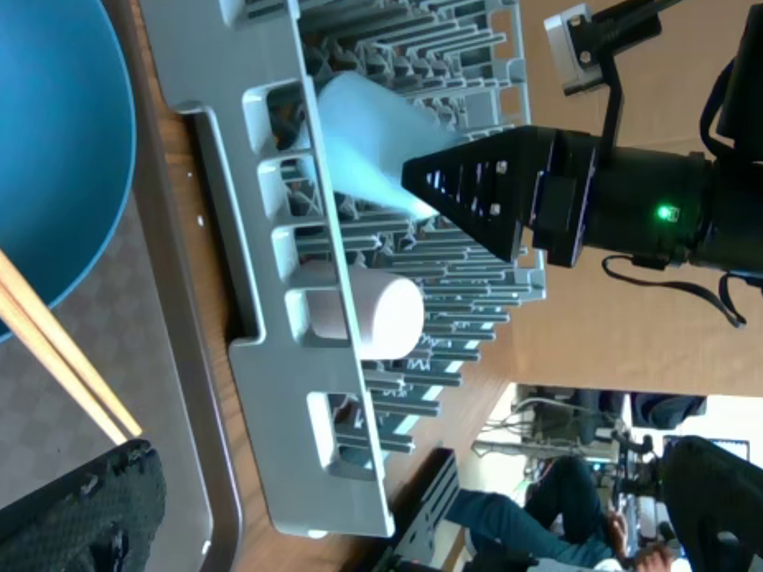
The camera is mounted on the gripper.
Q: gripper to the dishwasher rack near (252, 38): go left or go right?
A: Left.
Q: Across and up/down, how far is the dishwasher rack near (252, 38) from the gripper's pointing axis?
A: 84 mm to the left; 61 mm up.
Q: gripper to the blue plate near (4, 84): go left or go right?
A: Left.
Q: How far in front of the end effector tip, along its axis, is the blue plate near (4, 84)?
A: 177 mm.
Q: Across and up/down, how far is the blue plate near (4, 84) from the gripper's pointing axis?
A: 179 mm to the left; 45 mm up.
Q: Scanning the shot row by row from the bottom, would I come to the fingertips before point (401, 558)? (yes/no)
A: No.
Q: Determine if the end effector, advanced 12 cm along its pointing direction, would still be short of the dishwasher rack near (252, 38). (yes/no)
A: Yes.
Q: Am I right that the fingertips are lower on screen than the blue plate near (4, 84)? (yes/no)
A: Yes.
